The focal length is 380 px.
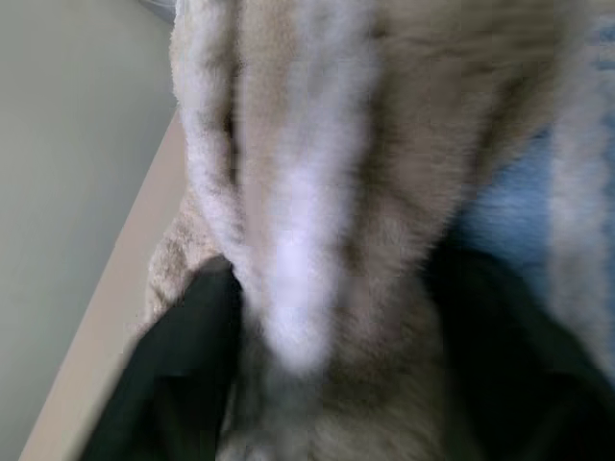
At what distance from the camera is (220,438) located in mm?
77

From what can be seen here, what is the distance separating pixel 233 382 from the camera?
0.079m

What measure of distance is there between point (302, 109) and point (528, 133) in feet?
0.128

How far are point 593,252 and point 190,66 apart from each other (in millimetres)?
86

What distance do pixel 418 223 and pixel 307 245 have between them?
19 mm

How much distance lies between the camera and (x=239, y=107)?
0.070 meters

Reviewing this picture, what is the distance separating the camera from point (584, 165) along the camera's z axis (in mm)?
74

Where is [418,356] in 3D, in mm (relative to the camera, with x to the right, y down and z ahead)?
(22, 24, 73)

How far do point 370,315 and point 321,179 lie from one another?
0.083 feet

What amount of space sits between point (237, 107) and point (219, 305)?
0.123 ft

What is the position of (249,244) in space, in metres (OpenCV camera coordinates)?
(-0.010, 0.003, 0.072)

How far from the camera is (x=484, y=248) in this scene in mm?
77

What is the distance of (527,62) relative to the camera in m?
0.060

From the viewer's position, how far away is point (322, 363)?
67 millimetres

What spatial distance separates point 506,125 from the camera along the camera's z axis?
0.206ft

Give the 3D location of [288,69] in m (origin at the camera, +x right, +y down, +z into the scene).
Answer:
(-0.003, -0.028, 0.065)

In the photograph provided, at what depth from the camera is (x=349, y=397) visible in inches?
2.67

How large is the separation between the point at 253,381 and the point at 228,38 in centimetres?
6.5
